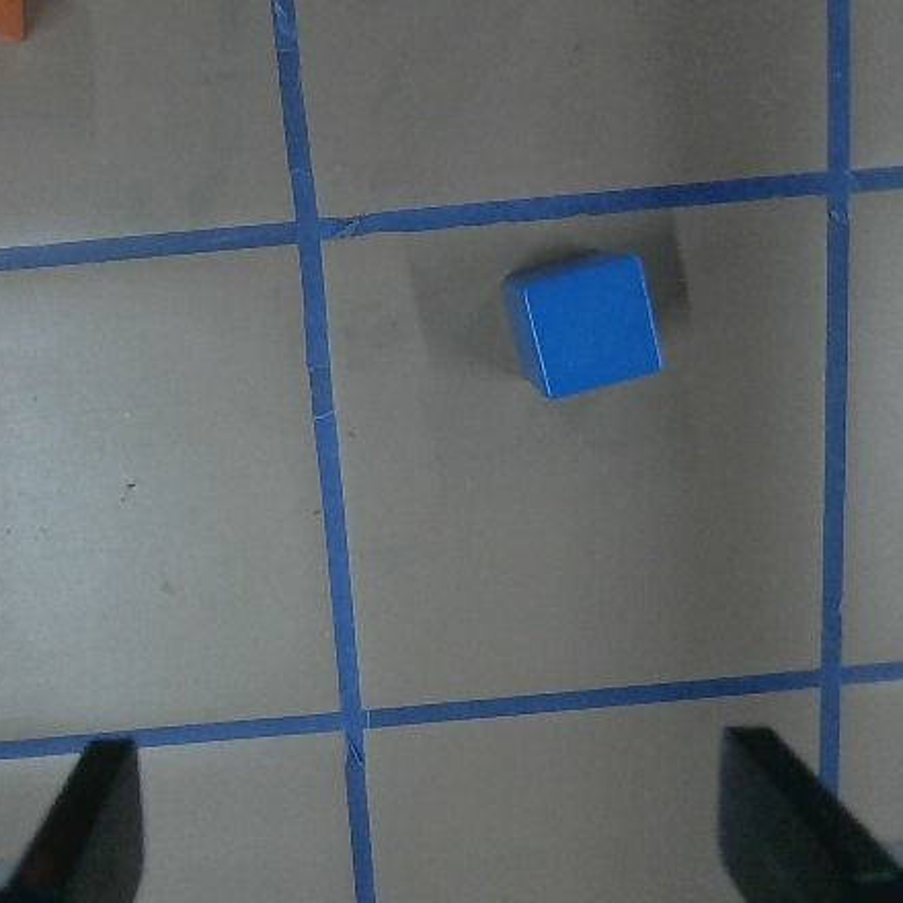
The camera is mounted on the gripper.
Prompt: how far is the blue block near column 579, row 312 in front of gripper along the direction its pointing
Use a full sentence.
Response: Moving straight along its axis, the tool tip reaches the level of the blue block near column 579, row 312 after 23.3 centimetres.

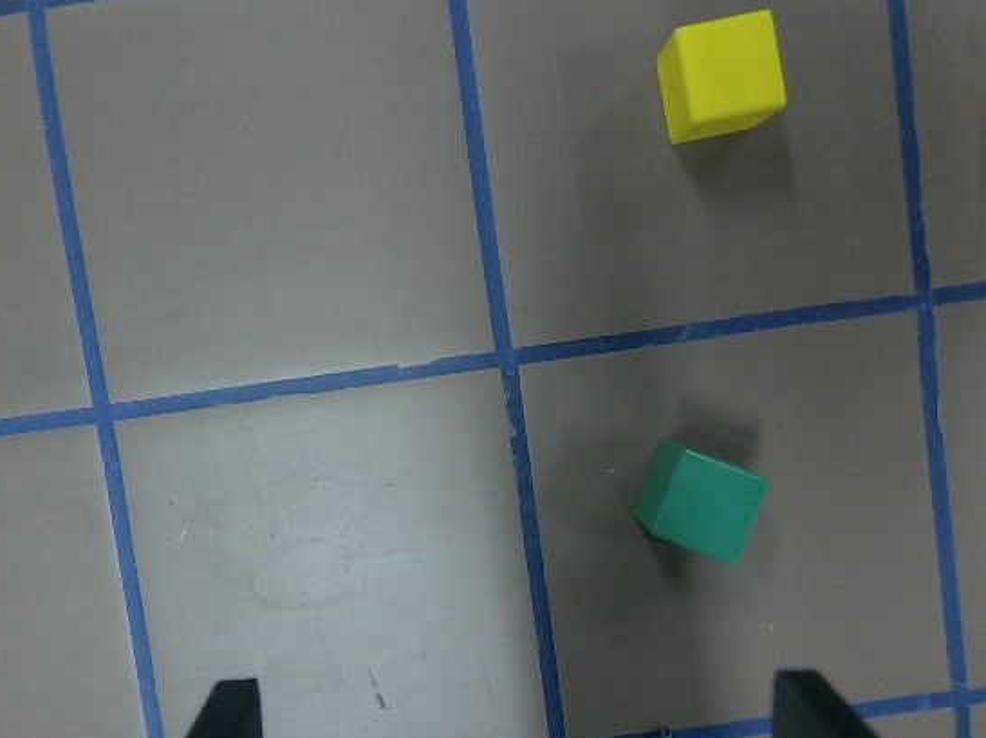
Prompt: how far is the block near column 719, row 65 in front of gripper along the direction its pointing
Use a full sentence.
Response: Moving straight along its axis, the tool tip reaches the level of the block near column 719, row 65 after 29.0 centimetres.

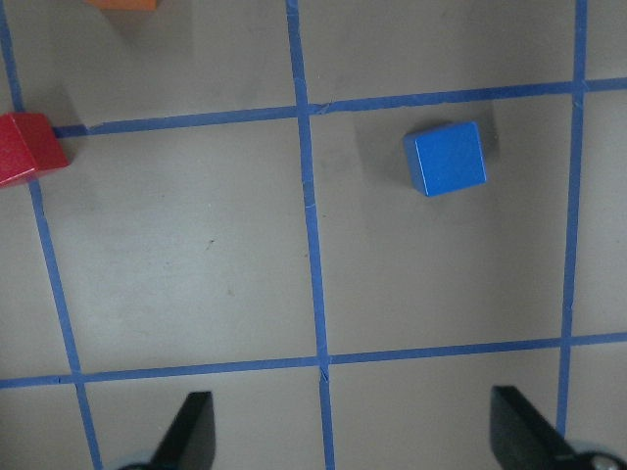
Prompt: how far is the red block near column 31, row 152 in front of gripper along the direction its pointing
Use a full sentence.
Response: Moving straight along its axis, the tool tip reaches the level of the red block near column 31, row 152 after 20.9 centimetres.

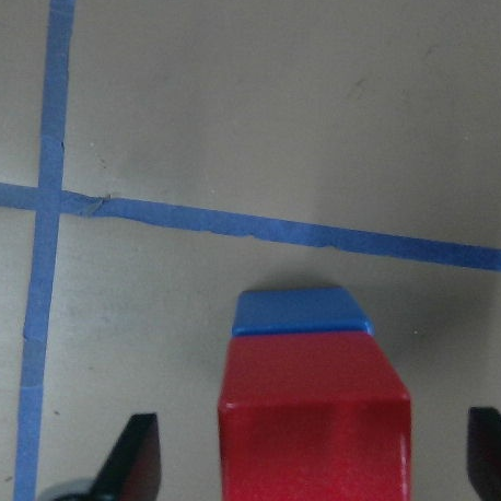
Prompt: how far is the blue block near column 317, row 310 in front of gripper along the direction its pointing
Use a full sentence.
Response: Moving straight along its axis, the tool tip reaches the level of the blue block near column 317, row 310 after 3.5 centimetres.

